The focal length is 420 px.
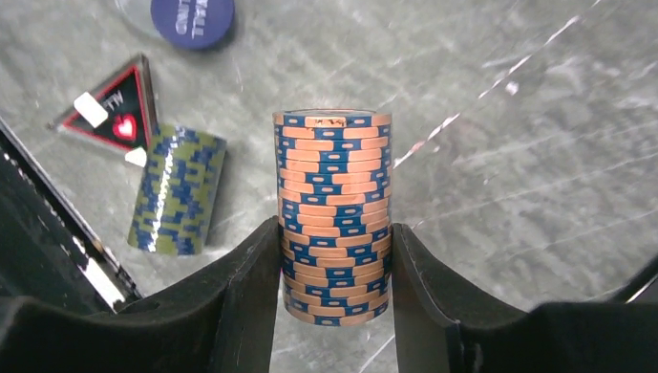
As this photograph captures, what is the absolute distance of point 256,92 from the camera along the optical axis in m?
0.25

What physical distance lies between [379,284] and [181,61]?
0.19 metres

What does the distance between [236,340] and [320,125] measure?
0.203ft

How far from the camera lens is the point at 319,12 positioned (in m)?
0.25

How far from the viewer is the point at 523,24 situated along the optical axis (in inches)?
9.78

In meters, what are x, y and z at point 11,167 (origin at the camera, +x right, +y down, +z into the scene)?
(-0.191, -0.011, 0.259)

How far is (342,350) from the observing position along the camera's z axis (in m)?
0.25

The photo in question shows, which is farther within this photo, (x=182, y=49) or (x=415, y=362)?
(x=182, y=49)

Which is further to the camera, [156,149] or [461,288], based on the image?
[156,149]

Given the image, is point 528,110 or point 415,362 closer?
point 415,362

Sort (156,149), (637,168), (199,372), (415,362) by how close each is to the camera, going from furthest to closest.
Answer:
(637,168)
(156,149)
(415,362)
(199,372)

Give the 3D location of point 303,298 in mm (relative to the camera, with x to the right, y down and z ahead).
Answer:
(-8, 37, 137)

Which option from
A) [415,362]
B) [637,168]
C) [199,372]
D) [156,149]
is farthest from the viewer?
[637,168]

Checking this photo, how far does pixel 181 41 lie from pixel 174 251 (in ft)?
0.39

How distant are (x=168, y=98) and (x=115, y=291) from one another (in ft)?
0.40

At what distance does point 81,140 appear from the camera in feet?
0.83

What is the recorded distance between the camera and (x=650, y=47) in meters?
0.25

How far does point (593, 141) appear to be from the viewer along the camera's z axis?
0.811 feet

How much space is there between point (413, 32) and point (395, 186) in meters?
0.10

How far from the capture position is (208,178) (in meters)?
0.23

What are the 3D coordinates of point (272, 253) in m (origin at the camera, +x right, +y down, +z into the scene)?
(-0.017, 0.020, 0.127)

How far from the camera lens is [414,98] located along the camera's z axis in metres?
0.25
